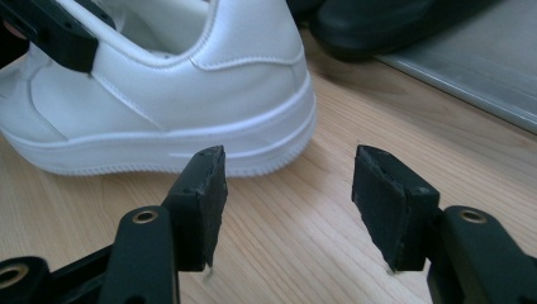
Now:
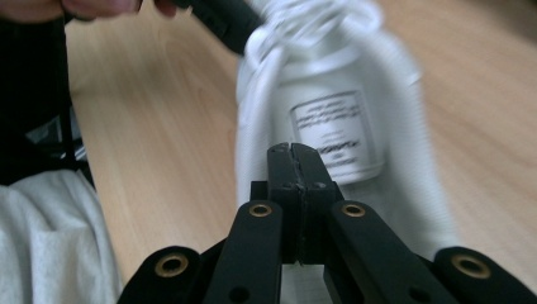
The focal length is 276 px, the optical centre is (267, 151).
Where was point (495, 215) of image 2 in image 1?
[304, 214]
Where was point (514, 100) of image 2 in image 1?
[319, 124]
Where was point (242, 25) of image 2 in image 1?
moved
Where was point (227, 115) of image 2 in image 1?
hidden
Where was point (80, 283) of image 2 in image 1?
out of view
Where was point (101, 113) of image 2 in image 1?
out of view
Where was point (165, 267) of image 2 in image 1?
on the gripper
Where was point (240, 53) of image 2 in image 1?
moved
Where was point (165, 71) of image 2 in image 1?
hidden
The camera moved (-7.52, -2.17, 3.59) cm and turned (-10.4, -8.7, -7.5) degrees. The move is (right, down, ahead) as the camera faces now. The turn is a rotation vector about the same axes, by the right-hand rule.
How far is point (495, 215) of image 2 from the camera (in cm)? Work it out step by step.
In image 1: (304, 214)
Lens distortion: small
With the camera's turn undone = (304, 214) rotated by (10.4, 8.7, 7.5) degrees = (341, 171)
Disparity in x = 341 - 495 = -154 px
Pixels from centre = 341 - 267 = 74 px
Depth = (focal length × move right - pixels from centre × move ahead) / disparity = (276 × (-7.52) - 74 × 3.59) / (-154) = (-2075.52 - 265.66) / (-154) = -2341.18 / (-154) = 15.2 cm
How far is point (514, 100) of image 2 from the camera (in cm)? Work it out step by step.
In image 1: (319, 124)
Lens distortion: small
With the camera's turn undone = (319, 124) rotated by (10.4, 8.7, 7.5) degrees = (373, 80)
Disparity in x = 373 - 514 = -141 px
Pixels from centre = 373 - 267 = 106 px
Depth = (focal length × move right - pixels from centre × move ahead) / disparity = (276 × (-7.52) - 106 × 3.59) / (-141) = (-2075.52 - 380.54) / (-141) = -2456.06 / (-141) = 17.4 cm
